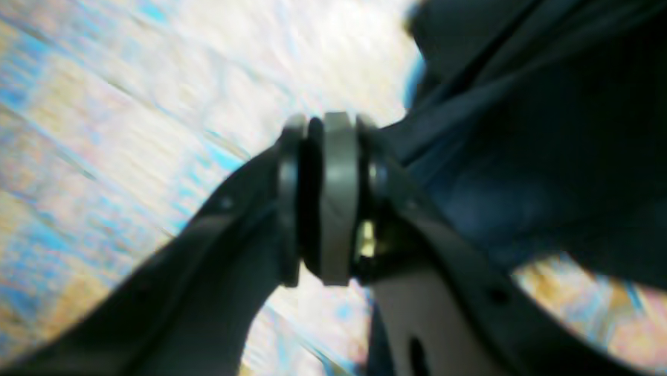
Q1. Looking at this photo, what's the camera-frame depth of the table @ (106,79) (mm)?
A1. 471 mm

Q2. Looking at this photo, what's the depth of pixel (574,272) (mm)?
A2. 269 mm

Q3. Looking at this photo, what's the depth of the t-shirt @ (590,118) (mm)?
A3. 279 mm

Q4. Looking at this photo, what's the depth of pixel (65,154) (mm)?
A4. 478 mm

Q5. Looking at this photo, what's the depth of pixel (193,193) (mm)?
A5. 395 mm

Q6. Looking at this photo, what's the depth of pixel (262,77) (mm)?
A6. 386 mm

